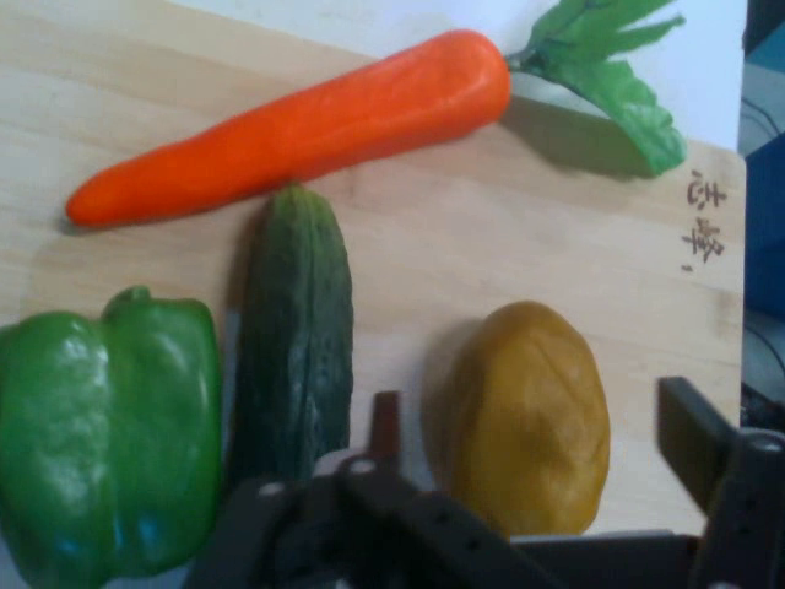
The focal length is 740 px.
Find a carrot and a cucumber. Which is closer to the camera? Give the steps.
Carrot: pixel (439, 88), depth ≈ 28.5 cm
Cucumber: pixel (292, 392), depth ≈ 23.8 cm
Comparison: 23.8 < 28.5
Closer: cucumber
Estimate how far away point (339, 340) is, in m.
0.252
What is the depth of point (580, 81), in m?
0.315
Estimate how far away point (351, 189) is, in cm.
30.2
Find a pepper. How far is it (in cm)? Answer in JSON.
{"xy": [111, 399], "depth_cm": 20.5}
